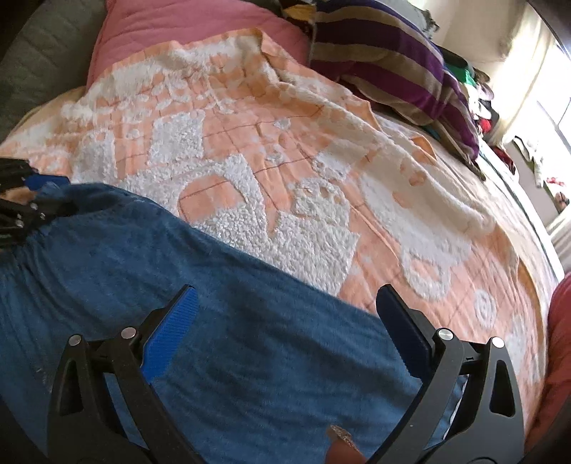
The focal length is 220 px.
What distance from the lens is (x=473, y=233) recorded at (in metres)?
0.237

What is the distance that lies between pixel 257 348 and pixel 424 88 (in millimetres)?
521

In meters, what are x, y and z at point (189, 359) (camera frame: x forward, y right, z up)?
(0.107, -0.058, -0.079)

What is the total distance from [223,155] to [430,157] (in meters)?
0.307

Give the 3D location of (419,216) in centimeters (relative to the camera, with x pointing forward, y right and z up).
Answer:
(23.7, 16.8, 1.5)

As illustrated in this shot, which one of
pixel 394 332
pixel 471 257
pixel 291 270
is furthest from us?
pixel 471 257

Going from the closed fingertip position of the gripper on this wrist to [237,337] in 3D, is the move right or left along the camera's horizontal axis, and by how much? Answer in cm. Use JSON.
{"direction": "left", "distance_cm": 3.1}

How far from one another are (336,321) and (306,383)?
1.89 inches

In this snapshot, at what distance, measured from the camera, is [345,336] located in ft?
0.442

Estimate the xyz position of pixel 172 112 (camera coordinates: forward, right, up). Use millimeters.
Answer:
(241, -152, 157)

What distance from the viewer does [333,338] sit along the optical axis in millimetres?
132

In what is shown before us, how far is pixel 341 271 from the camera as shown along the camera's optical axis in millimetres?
175

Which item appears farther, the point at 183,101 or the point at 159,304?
the point at 183,101

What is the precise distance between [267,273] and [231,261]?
0.086 ft

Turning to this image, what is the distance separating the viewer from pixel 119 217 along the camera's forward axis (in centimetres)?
12.3

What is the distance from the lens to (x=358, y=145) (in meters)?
0.259

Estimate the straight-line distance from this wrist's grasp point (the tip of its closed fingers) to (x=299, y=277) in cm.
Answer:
3.6

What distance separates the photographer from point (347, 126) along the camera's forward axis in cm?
26.6

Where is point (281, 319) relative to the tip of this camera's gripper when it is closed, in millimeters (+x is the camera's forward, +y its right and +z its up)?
(5, -4, -23)

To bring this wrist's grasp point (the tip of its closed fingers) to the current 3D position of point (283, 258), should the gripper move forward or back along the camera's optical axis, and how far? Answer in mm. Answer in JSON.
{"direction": "forward", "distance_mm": 40}

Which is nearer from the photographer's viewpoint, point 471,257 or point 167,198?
point 167,198

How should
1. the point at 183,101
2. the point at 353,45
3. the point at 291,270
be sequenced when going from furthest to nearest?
the point at 353,45, the point at 183,101, the point at 291,270

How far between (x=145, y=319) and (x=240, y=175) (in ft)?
0.528

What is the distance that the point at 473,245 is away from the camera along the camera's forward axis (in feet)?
0.771

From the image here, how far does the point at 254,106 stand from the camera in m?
0.282

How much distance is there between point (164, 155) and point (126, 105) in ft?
0.487

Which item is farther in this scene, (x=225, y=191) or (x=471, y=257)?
(x=471, y=257)
